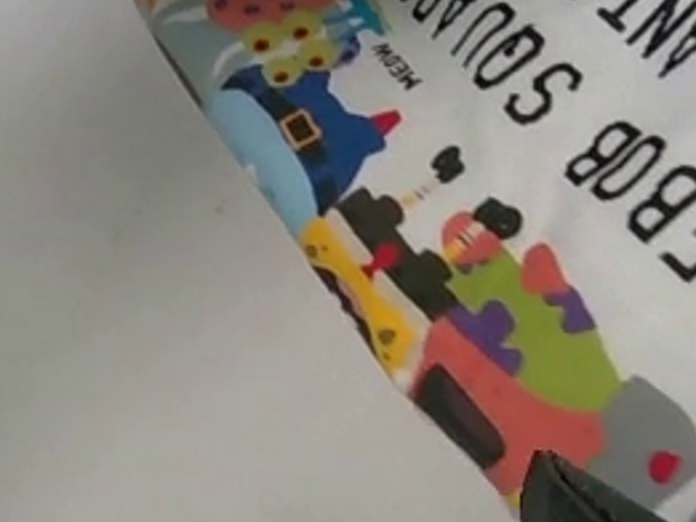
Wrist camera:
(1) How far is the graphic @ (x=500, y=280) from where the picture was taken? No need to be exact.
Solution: About 13 inches
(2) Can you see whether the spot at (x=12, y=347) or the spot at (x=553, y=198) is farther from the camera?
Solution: The spot at (x=12, y=347)
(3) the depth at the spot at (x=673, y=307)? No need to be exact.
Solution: About 12 inches
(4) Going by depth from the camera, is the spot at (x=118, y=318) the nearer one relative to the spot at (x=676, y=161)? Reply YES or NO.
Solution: NO
